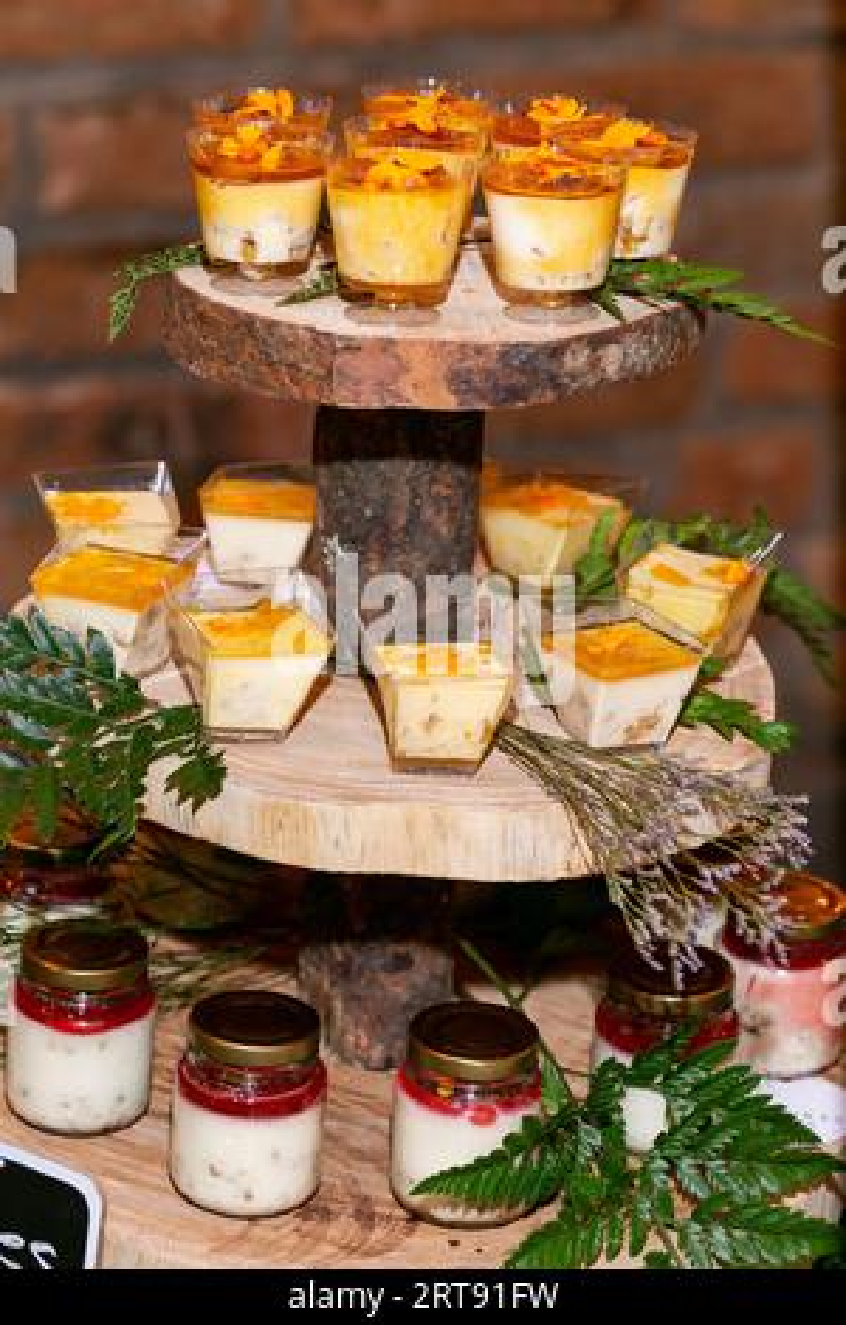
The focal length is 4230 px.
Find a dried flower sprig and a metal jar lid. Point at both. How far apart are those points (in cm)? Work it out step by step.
Dried flower sprig: pixel (655, 830), depth ≈ 143.1 cm
Metal jar lid: pixel (472, 1041), depth ≈ 147.1 cm
Difference in the image plane ≈ 9.7 cm
Depth difference = 147.1 − 143.1 = 4.0 cm
Distance = √(difference in the image plane² + depth difference²) = √(9.7² + 4.0²) = 10.5 cm
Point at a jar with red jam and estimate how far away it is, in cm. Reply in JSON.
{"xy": [249, 1106], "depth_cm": 146.1}
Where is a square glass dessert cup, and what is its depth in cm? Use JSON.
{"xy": [117, 596], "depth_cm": 151.6}
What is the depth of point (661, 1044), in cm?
148.2
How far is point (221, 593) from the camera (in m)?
1.515
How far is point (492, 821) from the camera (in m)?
1.423
